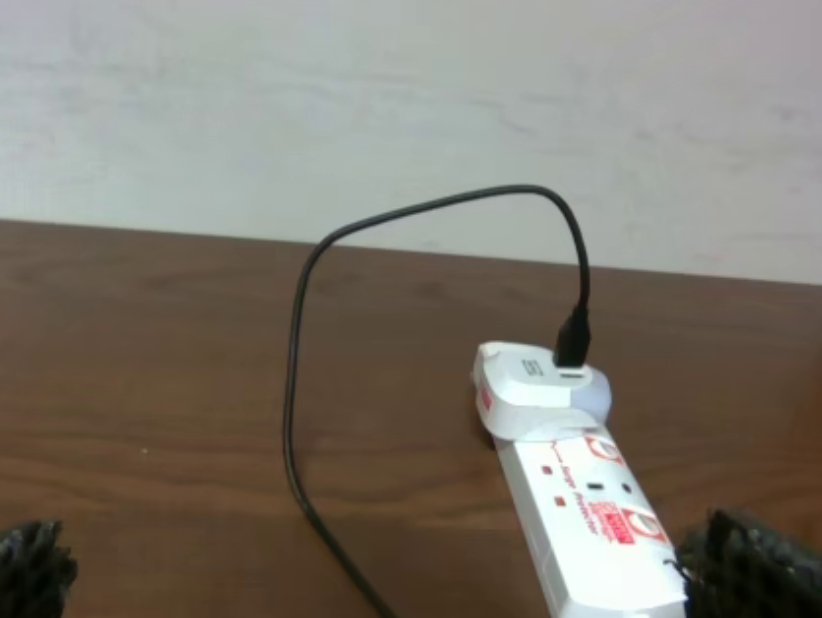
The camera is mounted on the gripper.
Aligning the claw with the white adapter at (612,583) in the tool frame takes 10 centimeters right and 13 centimeters down.
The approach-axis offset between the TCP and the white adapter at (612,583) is 13 centimeters.
